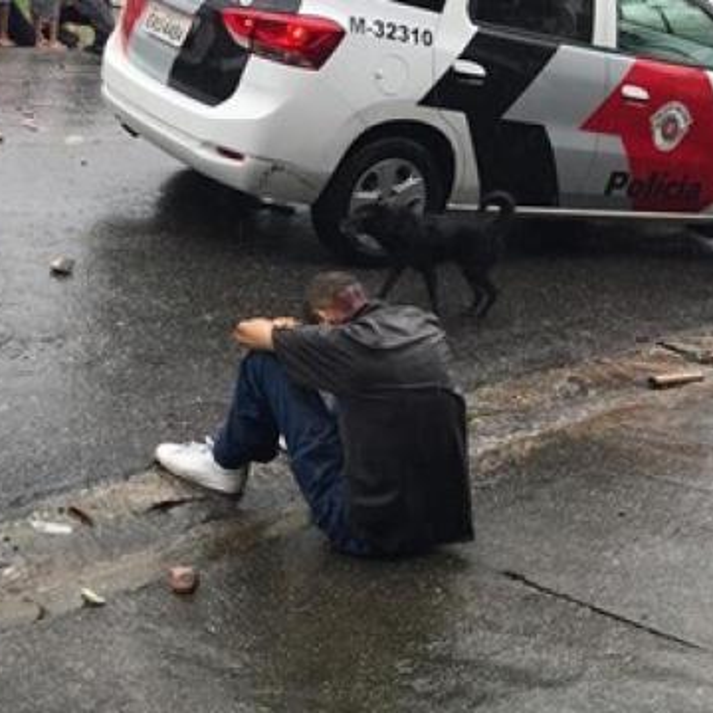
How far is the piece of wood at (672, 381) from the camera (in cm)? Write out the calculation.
Opposite edges: (647, 382), (705, 375)
Actual span ≈ 27.1 cm
Span in the image = √((705 - 647)² + (382 - 375)²) = 58 px
Focal length ≈ 1400 px
Depth = focal length × actual span / span in the image = 1400 × 27.1 / 58 = 654.1 cm
